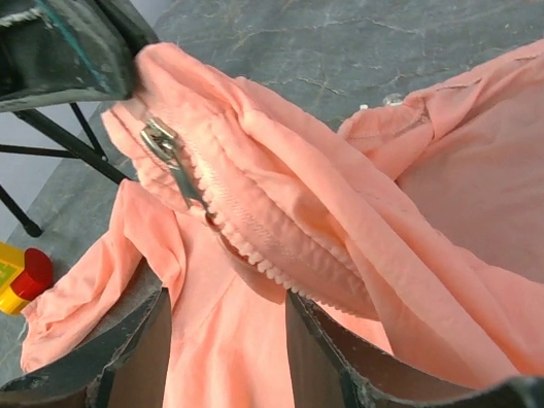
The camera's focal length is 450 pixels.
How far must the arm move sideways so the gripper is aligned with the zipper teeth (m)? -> left: 0.006
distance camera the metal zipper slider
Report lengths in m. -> 0.121
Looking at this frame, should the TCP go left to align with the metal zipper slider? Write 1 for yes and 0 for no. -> 1
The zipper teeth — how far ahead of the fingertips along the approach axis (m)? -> 0.009
